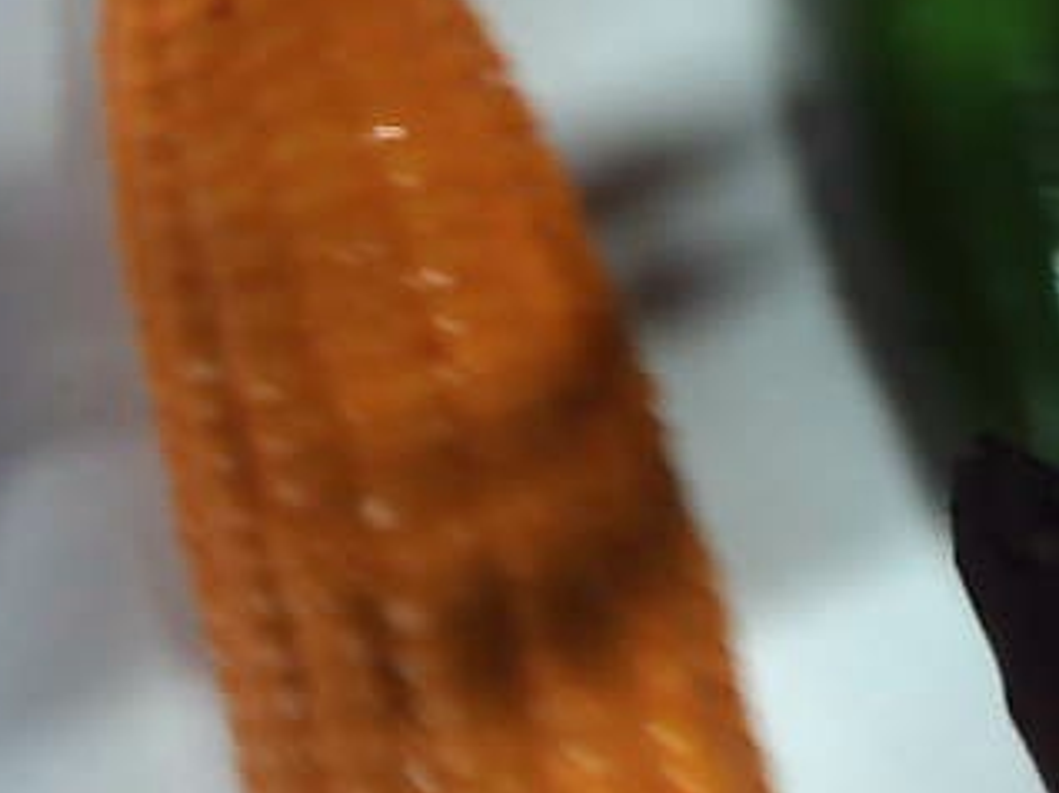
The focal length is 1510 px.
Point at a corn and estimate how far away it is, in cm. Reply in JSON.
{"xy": [467, 628], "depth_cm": 13.3}
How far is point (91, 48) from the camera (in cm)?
18.7
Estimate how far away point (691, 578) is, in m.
0.146
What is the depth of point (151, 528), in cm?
18.6
